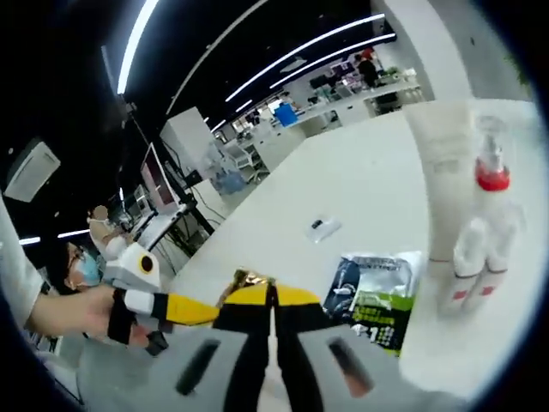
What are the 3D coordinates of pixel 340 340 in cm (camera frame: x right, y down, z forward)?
(2.5, 5.0, 4.9)

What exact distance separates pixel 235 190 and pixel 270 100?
3251 millimetres

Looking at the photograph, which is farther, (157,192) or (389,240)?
(157,192)

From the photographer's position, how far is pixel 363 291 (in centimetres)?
18.1

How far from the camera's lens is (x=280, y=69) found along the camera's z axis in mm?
4386

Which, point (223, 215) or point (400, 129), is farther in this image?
point (223, 215)

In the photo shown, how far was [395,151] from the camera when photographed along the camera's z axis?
40.0cm

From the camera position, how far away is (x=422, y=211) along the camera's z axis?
21.5 centimetres

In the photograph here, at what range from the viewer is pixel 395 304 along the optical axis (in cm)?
14.1

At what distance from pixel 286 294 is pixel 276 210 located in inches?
15.79

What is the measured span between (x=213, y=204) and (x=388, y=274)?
2070 mm

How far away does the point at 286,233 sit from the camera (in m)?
0.377

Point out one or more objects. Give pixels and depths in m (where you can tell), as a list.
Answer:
- dark sachet (375,296): 0.165 m
- tall white tube (445,172)
- small flat white tag (322,227): 0.333 m
- clear pump bottle (491,184)
- white bench (360,184): 0.375 m

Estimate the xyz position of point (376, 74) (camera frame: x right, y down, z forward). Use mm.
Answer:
(2082, -2635, 2455)

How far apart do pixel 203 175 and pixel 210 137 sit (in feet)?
3.547

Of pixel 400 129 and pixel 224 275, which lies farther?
pixel 400 129

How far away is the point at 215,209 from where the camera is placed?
207.0cm

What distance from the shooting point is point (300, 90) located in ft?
15.446
